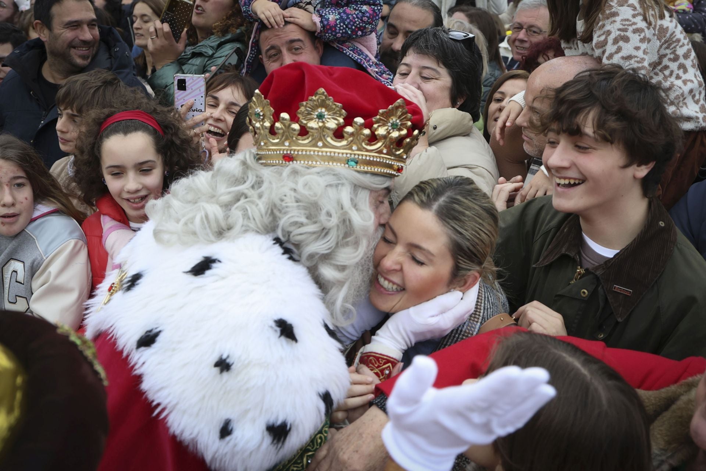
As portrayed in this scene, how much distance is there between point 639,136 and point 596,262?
574mm

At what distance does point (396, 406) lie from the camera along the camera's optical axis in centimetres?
114

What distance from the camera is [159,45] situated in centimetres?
507

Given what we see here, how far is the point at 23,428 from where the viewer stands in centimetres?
105

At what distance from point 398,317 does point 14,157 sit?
93.1 inches

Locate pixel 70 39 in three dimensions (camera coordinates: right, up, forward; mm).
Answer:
(-2300, 1593, 4758)

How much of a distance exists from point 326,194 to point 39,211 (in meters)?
2.11

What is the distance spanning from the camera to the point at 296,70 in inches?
83.0

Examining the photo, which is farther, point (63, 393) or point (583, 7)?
point (583, 7)

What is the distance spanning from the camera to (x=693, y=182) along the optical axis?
3.40m

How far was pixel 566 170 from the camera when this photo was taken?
2520 millimetres

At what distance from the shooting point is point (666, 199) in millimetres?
3275

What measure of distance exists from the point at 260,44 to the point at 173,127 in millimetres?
1198

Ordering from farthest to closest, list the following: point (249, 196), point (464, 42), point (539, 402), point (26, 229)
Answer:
1. point (464, 42)
2. point (26, 229)
3. point (249, 196)
4. point (539, 402)

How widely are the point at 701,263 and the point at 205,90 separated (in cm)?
325

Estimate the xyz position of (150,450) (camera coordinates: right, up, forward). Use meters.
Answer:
(-0.56, -0.59, 1.62)

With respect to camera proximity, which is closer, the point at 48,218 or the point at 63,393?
the point at 63,393

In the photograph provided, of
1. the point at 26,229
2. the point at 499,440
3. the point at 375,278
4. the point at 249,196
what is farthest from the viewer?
the point at 26,229

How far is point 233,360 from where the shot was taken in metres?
1.52

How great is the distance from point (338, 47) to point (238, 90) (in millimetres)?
784

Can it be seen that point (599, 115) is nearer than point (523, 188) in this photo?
Yes

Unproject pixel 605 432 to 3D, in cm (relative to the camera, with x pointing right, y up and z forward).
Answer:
(61, -48, 141)

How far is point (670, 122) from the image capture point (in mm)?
2473
